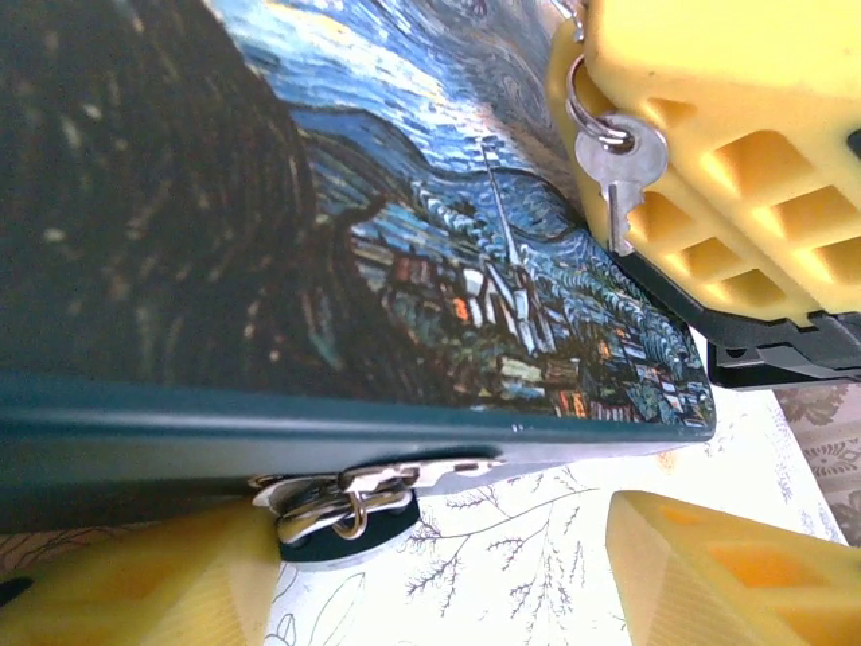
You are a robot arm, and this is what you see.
[request] I want to know the distance between the gripper fingertips and the silver key near column 623, row 174. Round it. Tell me briefly.
[reply] 7 centimeters, roughly.
